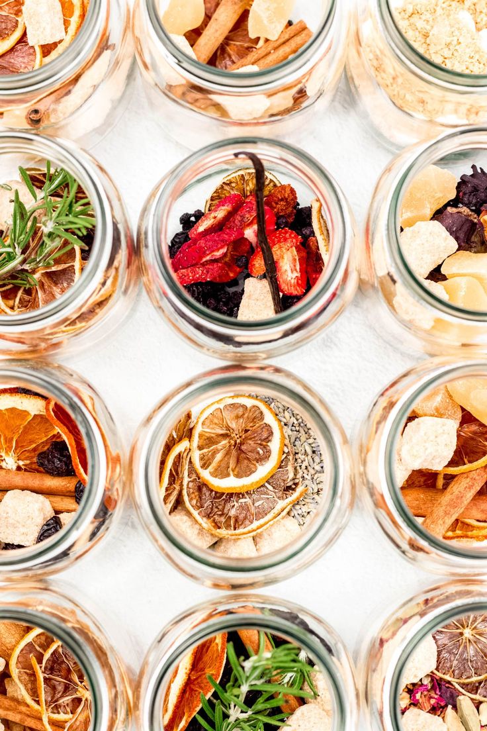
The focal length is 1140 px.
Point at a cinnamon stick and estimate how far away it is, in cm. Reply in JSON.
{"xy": [272, 46], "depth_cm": 54.0}
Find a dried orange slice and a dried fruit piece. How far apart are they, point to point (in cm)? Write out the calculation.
Dried orange slice: pixel (242, 504), depth ≈ 53.4 cm
Dried fruit piece: pixel (237, 443), depth ≈ 53.2 cm
Difference across the image ≈ 2.8 cm
Depth difference = 53.4 - 53.2 = 0.2 cm
Straight-line distance = √(difference across the image² + depth difference²) = √(2.8² + 0.2²) = 2.8 cm
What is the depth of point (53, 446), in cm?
54.1
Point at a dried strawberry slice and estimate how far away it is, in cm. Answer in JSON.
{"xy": [204, 248], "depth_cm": 52.5}
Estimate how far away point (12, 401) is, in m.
0.528
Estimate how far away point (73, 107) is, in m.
0.530
